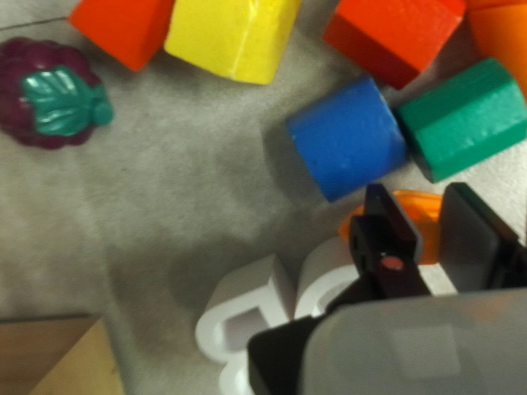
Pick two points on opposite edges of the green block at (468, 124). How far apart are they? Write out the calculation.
True size ≈ 3.5 cm
Edges: (446, 80), (485, 159)
Size in pixels = √((485 − 446)² + (159 − 80)²) = 88 px
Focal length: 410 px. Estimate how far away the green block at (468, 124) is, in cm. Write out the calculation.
Depth = focal length × true size / size in pixels = 410 × 3.5 / 88 = 16.3 cm
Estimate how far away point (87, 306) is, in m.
0.24
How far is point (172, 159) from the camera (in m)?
0.21
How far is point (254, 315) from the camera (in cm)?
19.4
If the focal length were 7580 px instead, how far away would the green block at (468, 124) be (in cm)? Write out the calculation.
Depth = focal length × true size / size in pixels = 7580 × 3.5 / 88 = 301.5 cm
